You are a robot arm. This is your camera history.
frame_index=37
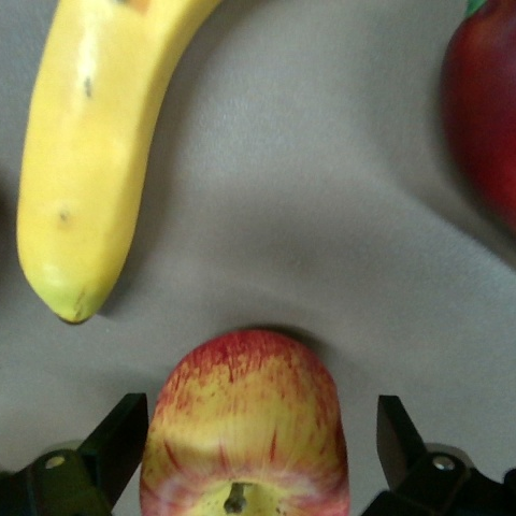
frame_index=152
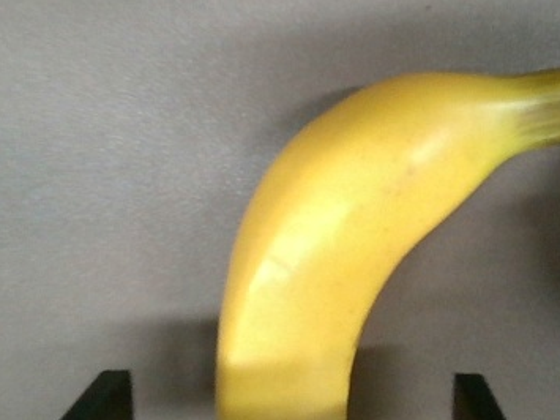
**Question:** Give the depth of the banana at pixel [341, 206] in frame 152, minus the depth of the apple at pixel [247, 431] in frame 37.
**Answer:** 2.2cm

